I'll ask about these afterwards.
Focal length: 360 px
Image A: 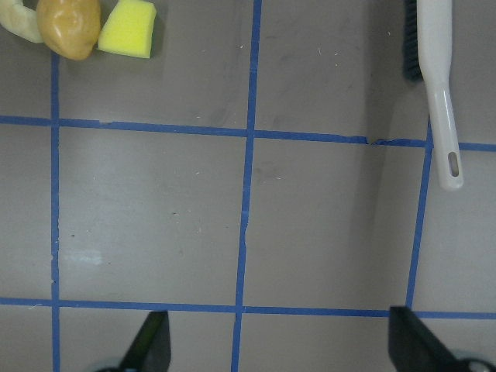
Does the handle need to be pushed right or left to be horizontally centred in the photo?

left

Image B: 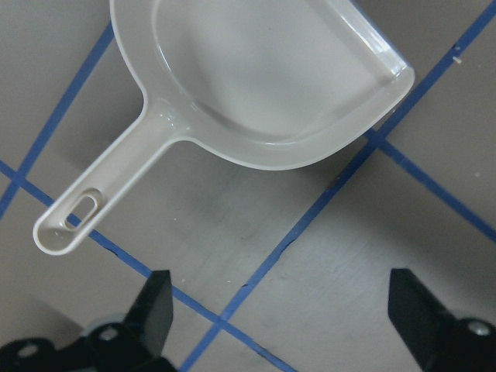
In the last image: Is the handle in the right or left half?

left

